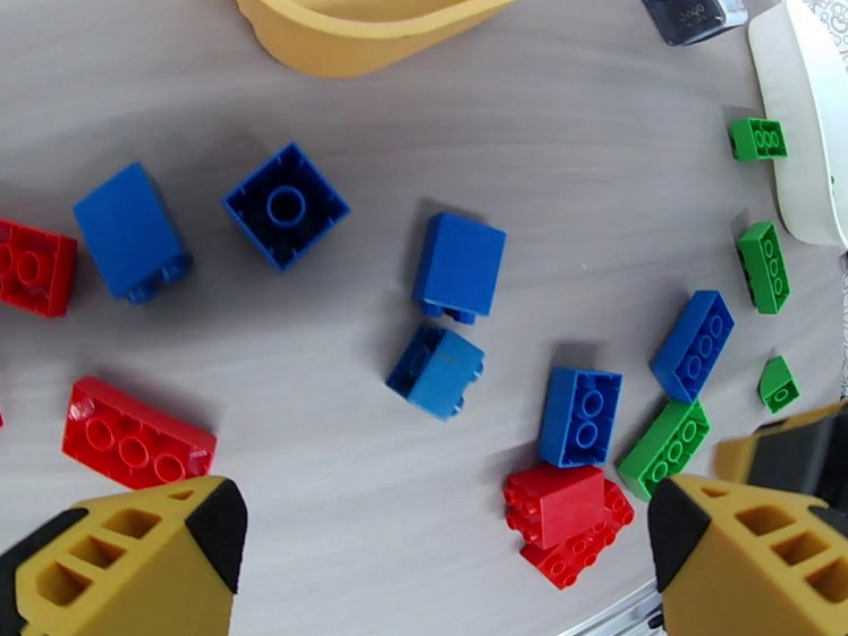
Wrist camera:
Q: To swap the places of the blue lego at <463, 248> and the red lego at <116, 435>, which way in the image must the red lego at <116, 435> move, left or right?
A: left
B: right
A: B
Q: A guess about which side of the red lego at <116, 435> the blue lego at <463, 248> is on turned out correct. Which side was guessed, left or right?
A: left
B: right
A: B
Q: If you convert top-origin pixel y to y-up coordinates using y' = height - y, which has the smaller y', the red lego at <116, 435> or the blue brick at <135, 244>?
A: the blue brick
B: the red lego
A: B
